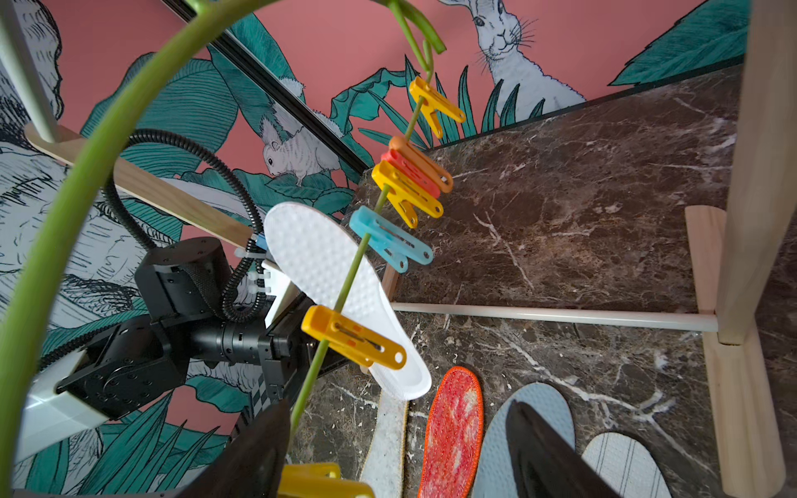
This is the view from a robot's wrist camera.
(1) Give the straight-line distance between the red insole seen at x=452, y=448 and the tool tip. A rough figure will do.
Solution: 0.30 m
